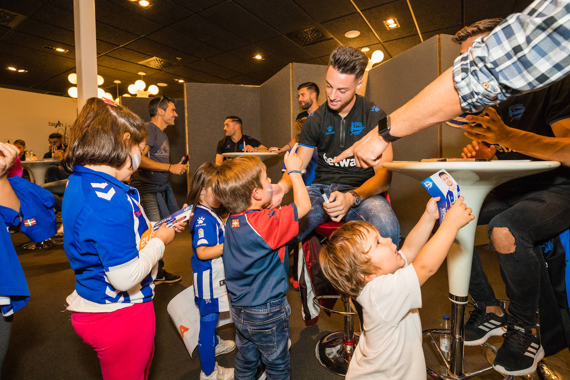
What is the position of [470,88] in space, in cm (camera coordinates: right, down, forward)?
(47, -26, 78)

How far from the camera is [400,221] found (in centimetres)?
360

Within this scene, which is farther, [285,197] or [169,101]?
[285,197]

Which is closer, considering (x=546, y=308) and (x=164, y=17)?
(x=546, y=308)

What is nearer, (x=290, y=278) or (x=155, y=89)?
(x=290, y=278)

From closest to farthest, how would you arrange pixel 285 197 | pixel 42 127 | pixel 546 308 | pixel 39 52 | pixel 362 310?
pixel 362 310 < pixel 546 308 < pixel 285 197 < pixel 39 52 < pixel 42 127

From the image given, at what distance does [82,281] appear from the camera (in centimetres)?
101

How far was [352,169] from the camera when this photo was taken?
5.67 ft

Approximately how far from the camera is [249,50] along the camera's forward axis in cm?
570

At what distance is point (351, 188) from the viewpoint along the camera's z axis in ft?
5.57

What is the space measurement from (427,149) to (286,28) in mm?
3080

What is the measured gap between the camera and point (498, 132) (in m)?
1.27

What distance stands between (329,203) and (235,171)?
1.33 feet

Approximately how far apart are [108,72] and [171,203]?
5595 millimetres

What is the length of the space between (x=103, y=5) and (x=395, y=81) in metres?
3.88

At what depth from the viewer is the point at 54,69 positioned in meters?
6.75

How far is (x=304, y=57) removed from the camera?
243 inches

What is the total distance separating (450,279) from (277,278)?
71 cm

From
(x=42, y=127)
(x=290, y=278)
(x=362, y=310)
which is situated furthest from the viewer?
(x=42, y=127)

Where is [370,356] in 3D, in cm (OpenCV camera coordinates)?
(27, 53, 98)

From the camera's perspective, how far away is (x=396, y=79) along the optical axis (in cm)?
335

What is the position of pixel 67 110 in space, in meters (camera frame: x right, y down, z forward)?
(-6.27, -2.30, 8.81)

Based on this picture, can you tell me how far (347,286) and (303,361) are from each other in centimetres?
88
